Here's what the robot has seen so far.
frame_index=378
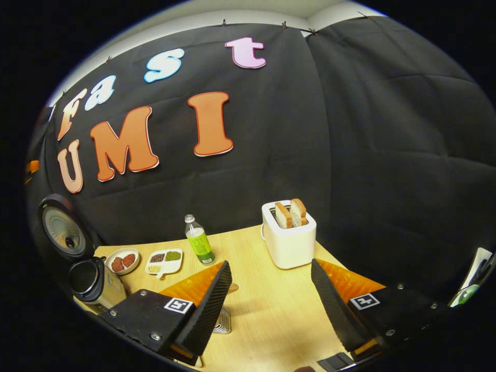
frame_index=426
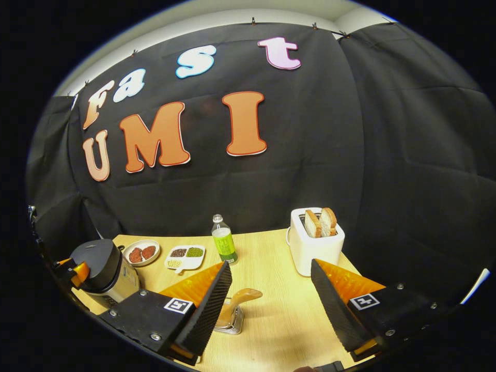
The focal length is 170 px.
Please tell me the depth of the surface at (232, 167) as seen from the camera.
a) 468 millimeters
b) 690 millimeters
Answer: b
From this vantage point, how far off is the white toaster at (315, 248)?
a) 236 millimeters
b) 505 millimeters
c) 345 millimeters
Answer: c
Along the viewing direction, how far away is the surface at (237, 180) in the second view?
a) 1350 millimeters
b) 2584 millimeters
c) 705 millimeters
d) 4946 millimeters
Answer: c
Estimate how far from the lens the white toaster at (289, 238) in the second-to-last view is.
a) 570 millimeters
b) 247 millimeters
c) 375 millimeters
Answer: c
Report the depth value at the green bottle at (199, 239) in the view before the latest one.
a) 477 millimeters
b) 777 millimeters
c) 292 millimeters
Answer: a
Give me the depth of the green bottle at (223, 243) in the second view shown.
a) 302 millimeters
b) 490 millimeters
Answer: b
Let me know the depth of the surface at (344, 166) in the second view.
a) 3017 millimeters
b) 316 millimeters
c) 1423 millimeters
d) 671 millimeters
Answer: d
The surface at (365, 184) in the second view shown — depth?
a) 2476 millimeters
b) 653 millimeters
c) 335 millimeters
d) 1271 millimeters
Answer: b
